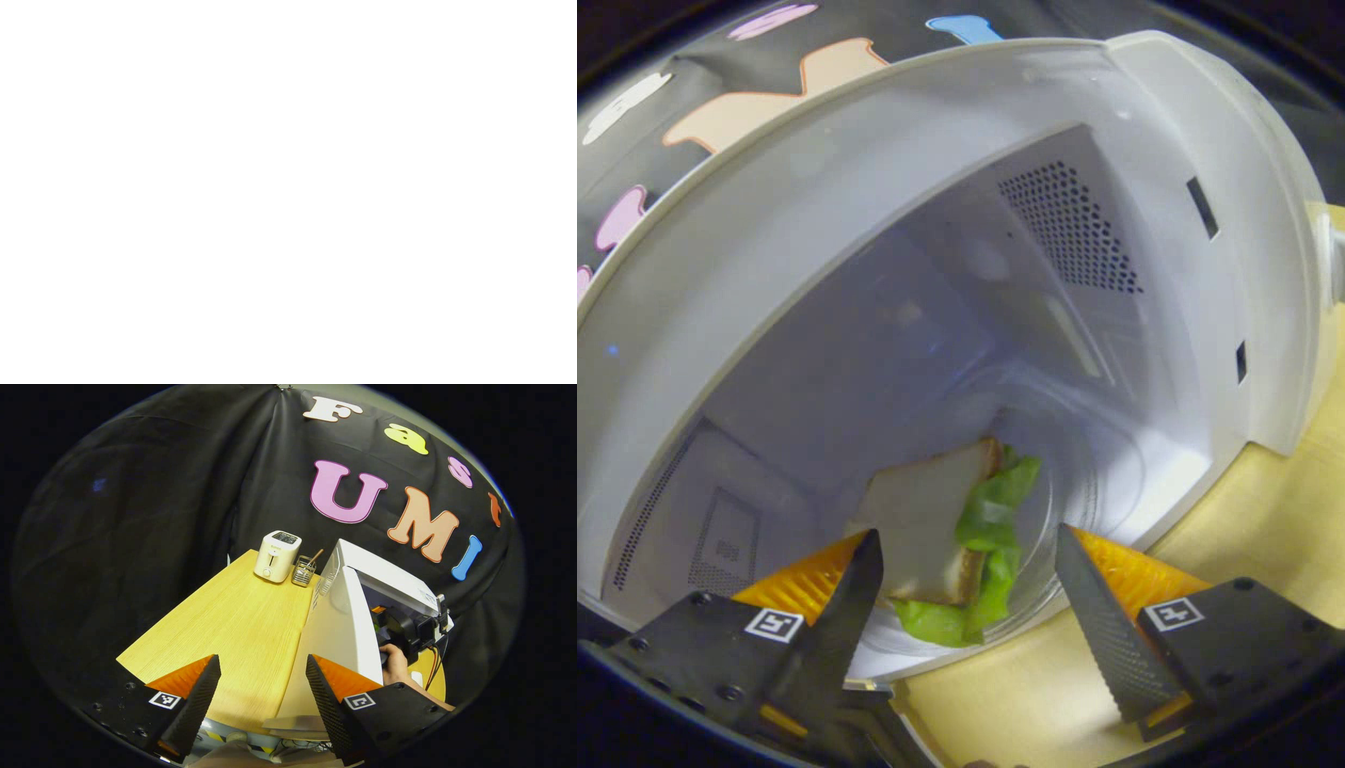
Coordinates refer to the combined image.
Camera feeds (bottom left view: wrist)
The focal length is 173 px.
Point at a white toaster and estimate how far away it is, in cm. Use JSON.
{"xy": [276, 555], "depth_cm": 56.5}
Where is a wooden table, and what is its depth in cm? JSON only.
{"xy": [238, 623], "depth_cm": 41.8}
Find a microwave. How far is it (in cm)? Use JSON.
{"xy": [385, 580], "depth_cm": 32.3}
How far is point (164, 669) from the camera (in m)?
0.256
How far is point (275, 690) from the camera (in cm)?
28.3
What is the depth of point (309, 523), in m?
0.721
